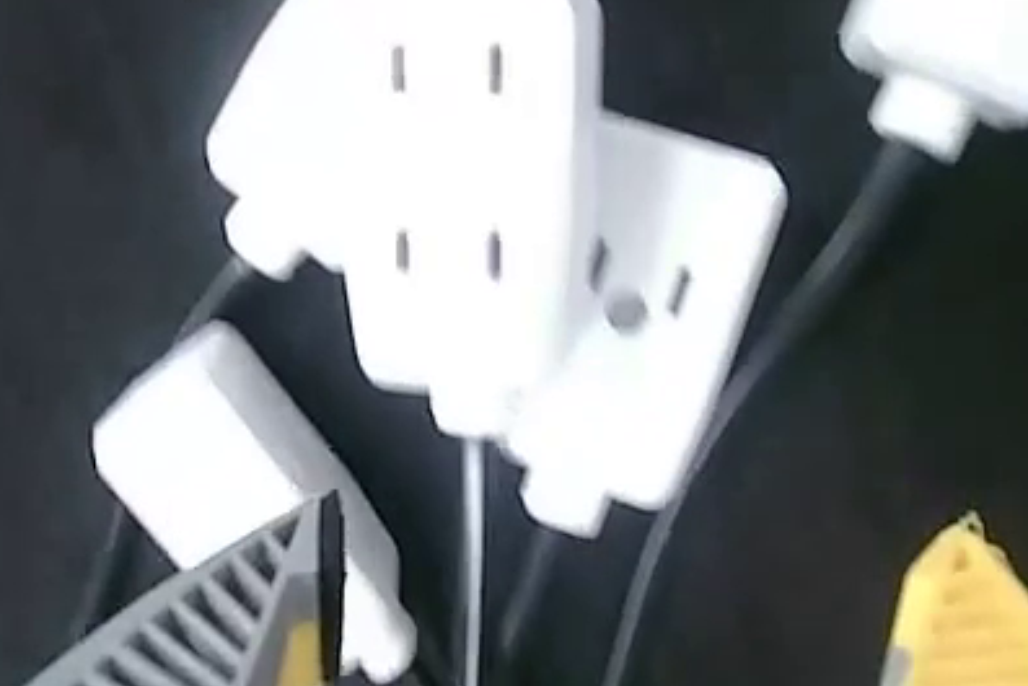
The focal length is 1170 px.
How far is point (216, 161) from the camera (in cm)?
17.3
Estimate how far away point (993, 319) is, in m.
0.176
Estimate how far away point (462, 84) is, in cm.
14.4
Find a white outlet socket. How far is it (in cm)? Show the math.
Pixel: (690, 208)
Edge pixels: (583, 533), (699, 141)
Span in the image = √((699 − 583)² + (533 − 141)²) = 409 px
Real span ≈ 5.8 cm
Depth = focal length × real span ÷ span in the image = 1170 × 5.8 ÷ 409 = 16.6 cm
